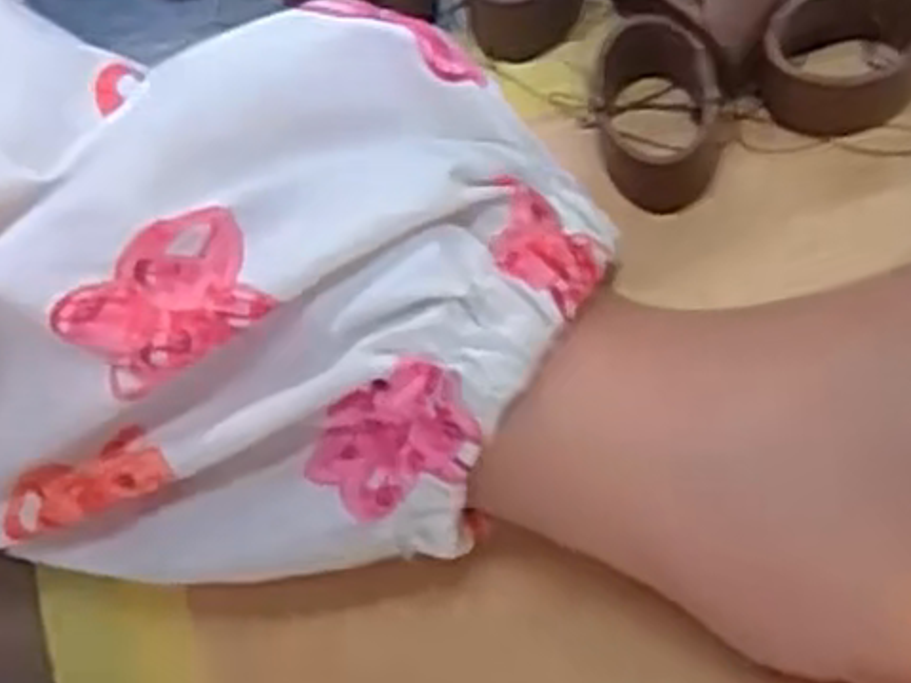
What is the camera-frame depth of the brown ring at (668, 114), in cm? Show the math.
Edge pixels: (659, 15), (659, 215)
True size across the view ~ 3.8 cm
Apparent size = 215 - 15 = 200 px
Focal length ~ 1360 px
Depth = focal length * true size / apparent size = 1360 * 3.8 / 200 = 25.8 cm
